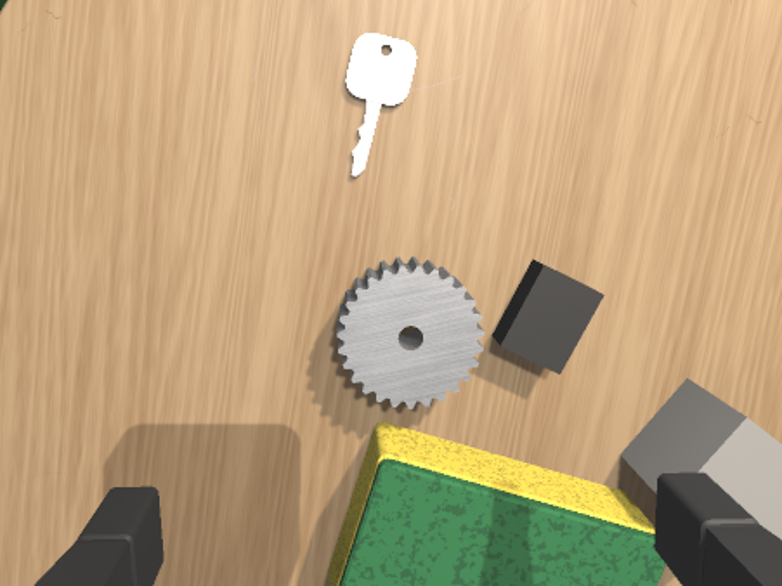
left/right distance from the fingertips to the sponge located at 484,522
right by 1.4 inches
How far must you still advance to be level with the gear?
about 4.3 inches
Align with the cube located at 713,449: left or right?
right
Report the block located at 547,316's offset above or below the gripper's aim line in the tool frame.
up by 0.4 inches
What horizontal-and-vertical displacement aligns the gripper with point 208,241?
left by 2.4 inches / up by 1.3 inches
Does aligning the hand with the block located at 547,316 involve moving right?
yep
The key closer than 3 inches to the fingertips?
nope
